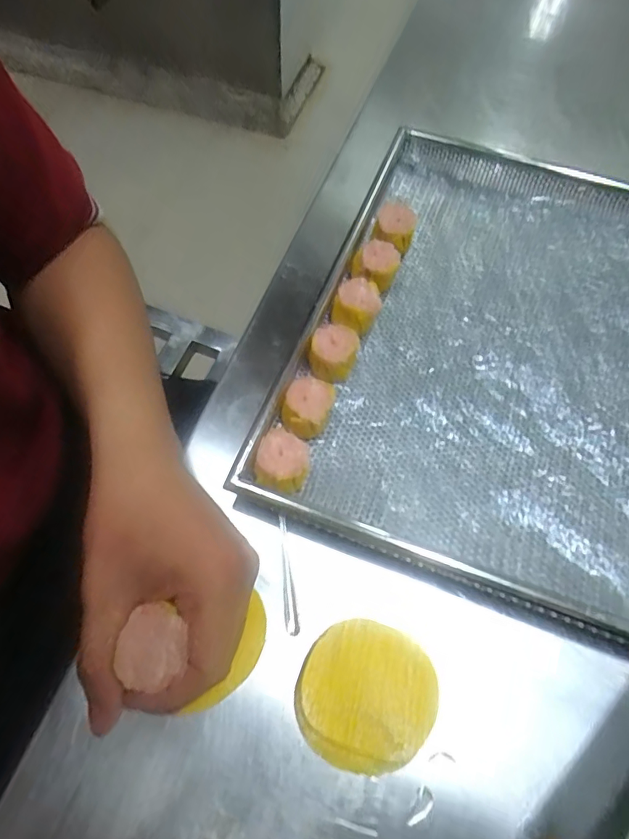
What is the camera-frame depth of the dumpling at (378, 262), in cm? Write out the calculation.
Opposite edges: (390, 242), (369, 280)
Actual size parallel to the image plane ≈ 3.7 cm
Size in pixels = √((390 − 369)² + (280 − 242)²) = 43 px
Focal length ≈ 490 px
Depth = focal length × actual size ÷ size in pixels = 490 × 3.7 ÷ 43 = 42.2 cm
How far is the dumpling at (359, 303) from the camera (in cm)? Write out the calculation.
Opposite edges: (368, 280), (344, 325)
Actual size parallel to the image plane ≈ 4.2 cm
Size in pixels = √((368 − 344)² + (325 − 280)²) = 51 px
Depth = focal length × actual size ÷ size in pixels = 490 × 4.2 ÷ 51 = 40.4 cm
